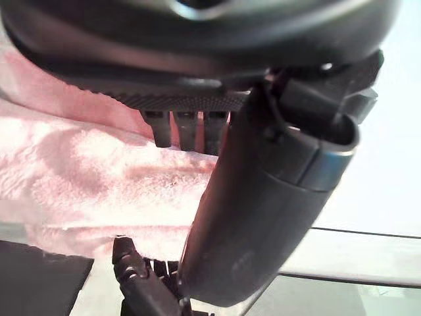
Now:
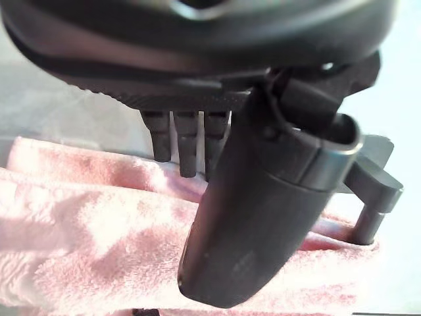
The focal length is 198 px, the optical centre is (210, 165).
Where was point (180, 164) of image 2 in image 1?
moved
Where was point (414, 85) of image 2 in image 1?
out of view
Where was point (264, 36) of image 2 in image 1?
on the gripper
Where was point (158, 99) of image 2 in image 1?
on the gripper
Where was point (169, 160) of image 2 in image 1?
moved
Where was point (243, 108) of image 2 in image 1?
on the gripper
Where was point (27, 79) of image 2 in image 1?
out of view
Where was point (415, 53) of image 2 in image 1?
out of view
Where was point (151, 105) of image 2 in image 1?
on the gripper
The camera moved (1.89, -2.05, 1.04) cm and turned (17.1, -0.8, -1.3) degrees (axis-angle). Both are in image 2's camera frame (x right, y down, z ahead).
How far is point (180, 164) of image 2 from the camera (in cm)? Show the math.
Match in image 1: it moved, so can't triangulate
Depth by eye ≈ 5.7 cm
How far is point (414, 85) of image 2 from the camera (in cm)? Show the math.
Match in image 1: out of view, so can't triangulate
Depth by eye ≈ 15.6 cm
